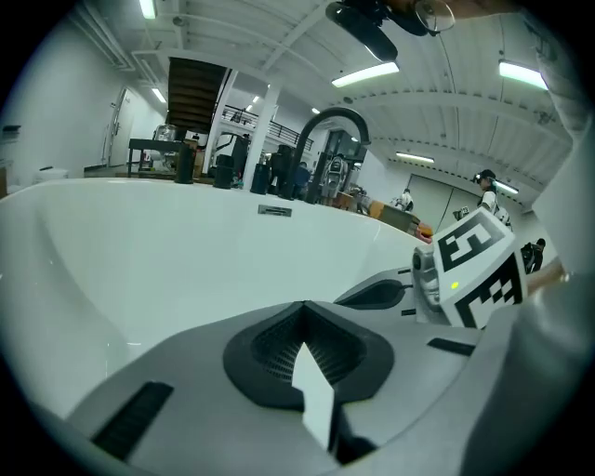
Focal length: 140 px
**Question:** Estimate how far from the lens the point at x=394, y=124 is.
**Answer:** 2.516m.

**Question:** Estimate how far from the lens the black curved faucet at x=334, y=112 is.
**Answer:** 0.281m.

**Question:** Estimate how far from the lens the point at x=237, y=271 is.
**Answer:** 0.404m.

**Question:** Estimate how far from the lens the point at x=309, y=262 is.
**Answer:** 0.562m.

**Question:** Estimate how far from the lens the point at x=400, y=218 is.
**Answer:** 1.683m.

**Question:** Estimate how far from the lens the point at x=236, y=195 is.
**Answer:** 0.329m.

